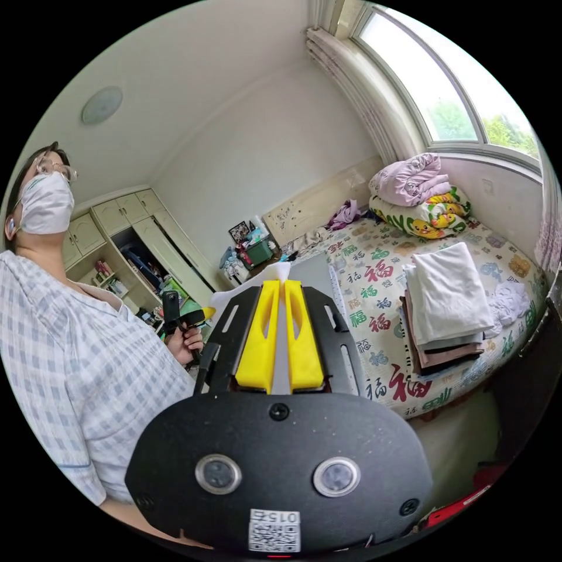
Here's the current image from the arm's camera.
**Question:** Camera-to-spot at pixel [295, 264] range (metres)? Round it.
**Answer:** 2.5 m

**Question:** Camera-to-spot at pixel [244, 265] range (metres)? Round it.
**Answer:** 3.3 m

**Question:** Camera-to-spot at pixel [307, 195] range (metres)? Round it.
**Answer:** 2.8 m

**Question:** Camera-to-spot at pixel [288, 219] range (metres)? Round it.
**Answer:** 3.1 m

**Question:** Camera-to-spot at pixel [413, 337] range (metres)? Round it.
**Answer:** 0.7 m

**Question:** Camera-to-spot at pixel [281, 210] range (metres)? Round it.
**Answer:** 3.0 m

